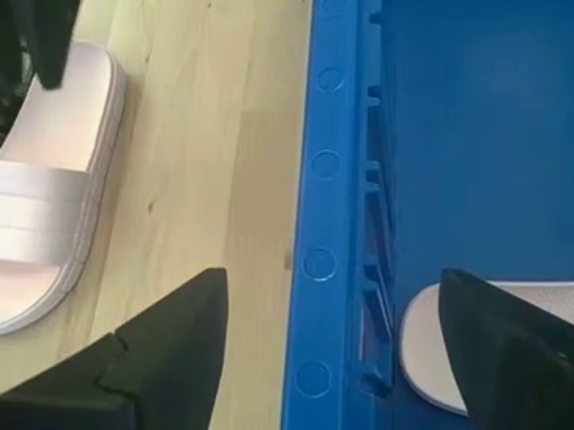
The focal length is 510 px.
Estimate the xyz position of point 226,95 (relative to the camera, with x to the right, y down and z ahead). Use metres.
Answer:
(-0.051, -0.101, 0.428)

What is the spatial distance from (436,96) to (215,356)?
32.5 centimetres

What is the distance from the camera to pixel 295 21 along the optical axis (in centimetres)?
43.8

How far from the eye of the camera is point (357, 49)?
0.566 feet

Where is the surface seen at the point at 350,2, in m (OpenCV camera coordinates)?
(0.022, -0.075, 0.178)

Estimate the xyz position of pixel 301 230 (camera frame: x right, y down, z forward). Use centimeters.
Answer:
(0.4, 0.5, 15.2)

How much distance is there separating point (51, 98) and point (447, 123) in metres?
0.308

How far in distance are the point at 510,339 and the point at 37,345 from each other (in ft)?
1.301

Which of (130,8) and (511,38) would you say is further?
(130,8)

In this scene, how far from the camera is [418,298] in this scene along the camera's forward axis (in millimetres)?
312

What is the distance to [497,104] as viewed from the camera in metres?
0.359

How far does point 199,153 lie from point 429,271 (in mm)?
205

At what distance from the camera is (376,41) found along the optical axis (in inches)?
7.04

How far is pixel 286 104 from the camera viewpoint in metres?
0.412

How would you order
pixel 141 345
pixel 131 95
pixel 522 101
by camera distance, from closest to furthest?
pixel 141 345
pixel 522 101
pixel 131 95

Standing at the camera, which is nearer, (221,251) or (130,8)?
(221,251)

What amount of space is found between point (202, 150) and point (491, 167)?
0.725 feet

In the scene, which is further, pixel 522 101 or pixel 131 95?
pixel 131 95

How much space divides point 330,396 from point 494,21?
13.70 inches

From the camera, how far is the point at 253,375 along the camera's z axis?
0.344 m

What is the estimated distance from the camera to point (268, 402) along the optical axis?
0.335m

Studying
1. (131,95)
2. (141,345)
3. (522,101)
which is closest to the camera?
(141,345)

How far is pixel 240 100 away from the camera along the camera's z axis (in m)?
0.423
